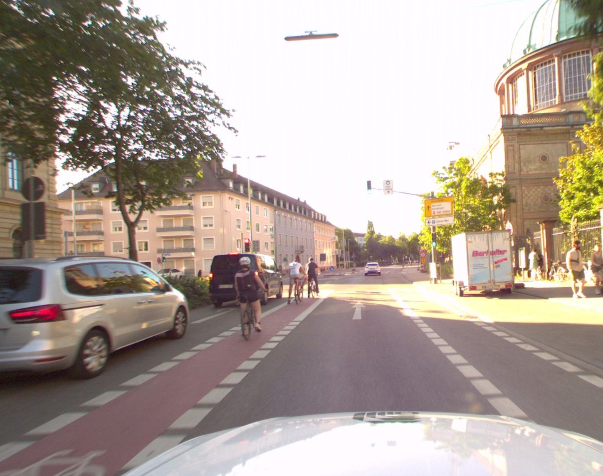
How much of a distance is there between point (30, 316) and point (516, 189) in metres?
26.0

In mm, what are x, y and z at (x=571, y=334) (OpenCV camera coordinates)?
(5344, 1886, 7038)

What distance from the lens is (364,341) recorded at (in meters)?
7.81

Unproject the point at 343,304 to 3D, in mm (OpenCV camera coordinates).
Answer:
(1703, 2507, 15344)

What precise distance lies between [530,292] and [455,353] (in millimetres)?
10620

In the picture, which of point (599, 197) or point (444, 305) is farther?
point (599, 197)

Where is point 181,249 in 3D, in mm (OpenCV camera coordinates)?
(-14283, 1563, 54511)

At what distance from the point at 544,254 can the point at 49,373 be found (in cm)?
2079

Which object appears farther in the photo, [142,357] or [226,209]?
[226,209]

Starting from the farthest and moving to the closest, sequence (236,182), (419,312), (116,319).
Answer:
(236,182) → (419,312) → (116,319)

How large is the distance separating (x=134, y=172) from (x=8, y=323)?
11.4 metres

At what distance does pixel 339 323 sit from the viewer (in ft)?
33.3

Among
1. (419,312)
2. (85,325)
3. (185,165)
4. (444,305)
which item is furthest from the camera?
(185,165)

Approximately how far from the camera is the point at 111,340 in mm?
6691

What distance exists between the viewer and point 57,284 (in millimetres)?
5925

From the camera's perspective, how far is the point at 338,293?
20752mm

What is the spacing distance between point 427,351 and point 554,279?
15.8 m

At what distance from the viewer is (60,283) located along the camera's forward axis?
5.86m

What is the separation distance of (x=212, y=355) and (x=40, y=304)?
2.57 meters

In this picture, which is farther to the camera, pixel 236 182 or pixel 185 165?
pixel 236 182

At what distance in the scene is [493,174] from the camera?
24678mm

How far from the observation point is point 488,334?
25.8ft

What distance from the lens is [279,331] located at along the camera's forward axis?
947 cm
